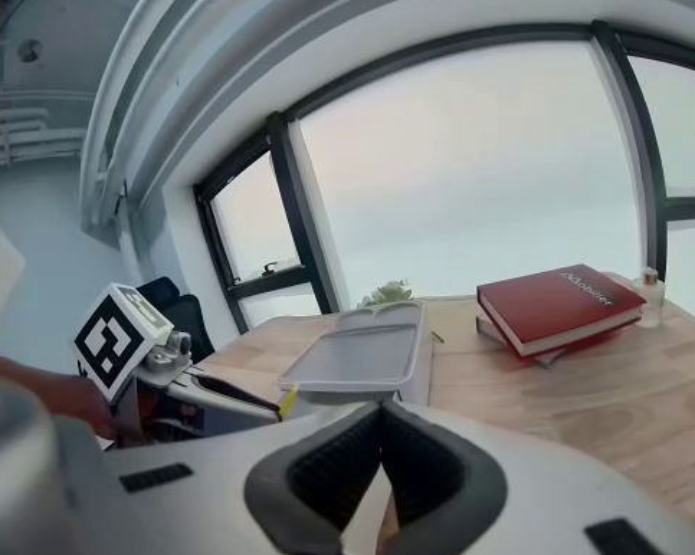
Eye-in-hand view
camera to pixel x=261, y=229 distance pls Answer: ~133.8 cm
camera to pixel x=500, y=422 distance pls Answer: ~17.8 cm
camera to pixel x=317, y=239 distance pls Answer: ~112.6 cm
